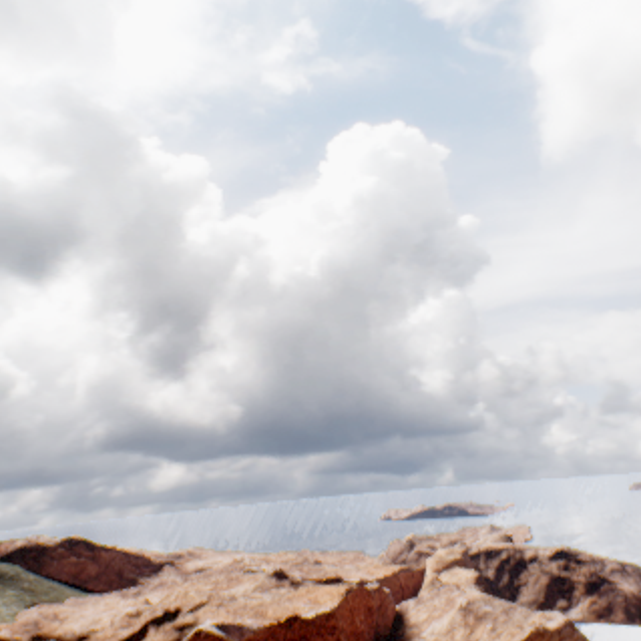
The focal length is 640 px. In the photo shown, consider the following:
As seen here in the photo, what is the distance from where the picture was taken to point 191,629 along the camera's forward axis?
231 ft

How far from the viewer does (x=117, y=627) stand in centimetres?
7617

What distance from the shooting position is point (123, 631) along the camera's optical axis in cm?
7538

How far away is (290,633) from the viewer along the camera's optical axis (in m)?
74.1

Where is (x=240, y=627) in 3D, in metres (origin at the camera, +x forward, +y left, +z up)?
(70.89, 7.68, -29.55)

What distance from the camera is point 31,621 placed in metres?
77.7

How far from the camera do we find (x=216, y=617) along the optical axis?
71561 mm

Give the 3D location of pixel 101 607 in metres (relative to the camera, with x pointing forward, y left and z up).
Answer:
(85.42, 25.82, -33.10)

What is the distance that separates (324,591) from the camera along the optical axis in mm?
82339

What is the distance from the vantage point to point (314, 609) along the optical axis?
7776 cm

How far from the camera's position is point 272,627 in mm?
72011
